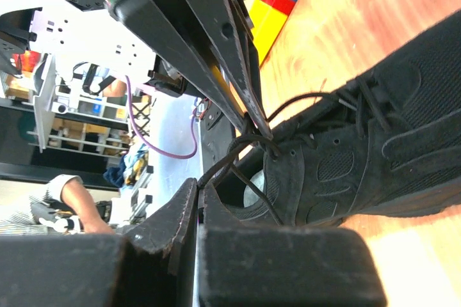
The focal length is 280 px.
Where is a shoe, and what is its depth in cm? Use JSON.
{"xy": [381, 148], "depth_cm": 17.2}
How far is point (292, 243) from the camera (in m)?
0.03
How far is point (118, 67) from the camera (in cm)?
48.5
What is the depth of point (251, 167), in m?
0.28
